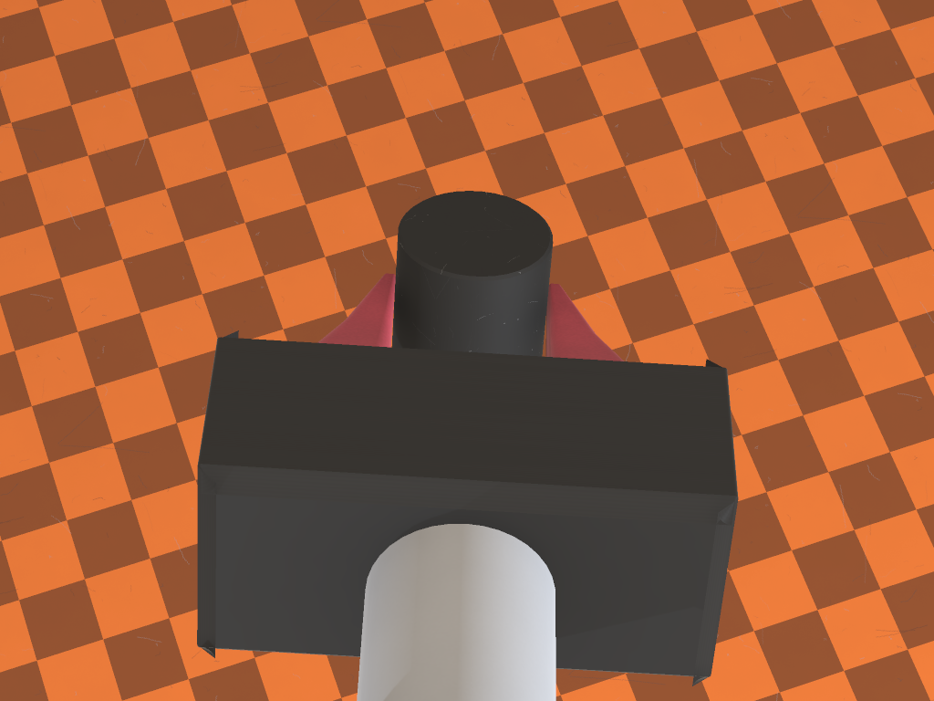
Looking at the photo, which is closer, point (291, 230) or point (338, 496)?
point (338, 496)

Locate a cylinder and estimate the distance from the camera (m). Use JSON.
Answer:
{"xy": [472, 276], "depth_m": 0.731}

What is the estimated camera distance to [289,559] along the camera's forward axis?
2.163 ft

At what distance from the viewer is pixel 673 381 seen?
68.5cm

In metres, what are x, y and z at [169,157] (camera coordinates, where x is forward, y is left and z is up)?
(1.896, 0.203, 0.131)

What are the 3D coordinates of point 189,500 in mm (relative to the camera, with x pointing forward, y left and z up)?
(1779, 178, -96)

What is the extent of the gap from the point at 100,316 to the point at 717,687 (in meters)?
0.475

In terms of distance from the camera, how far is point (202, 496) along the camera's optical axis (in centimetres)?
65.3

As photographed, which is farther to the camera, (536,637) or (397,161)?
(397,161)

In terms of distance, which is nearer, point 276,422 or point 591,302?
point 276,422

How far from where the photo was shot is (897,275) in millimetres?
1852

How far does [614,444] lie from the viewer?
663 millimetres

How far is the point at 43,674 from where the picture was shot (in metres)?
1.726

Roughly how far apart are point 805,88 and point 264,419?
4.274 ft

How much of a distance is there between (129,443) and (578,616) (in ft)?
3.792

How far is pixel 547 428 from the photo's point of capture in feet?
2.188

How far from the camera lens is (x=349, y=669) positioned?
1727 millimetres

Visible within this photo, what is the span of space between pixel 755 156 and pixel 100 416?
1.563ft
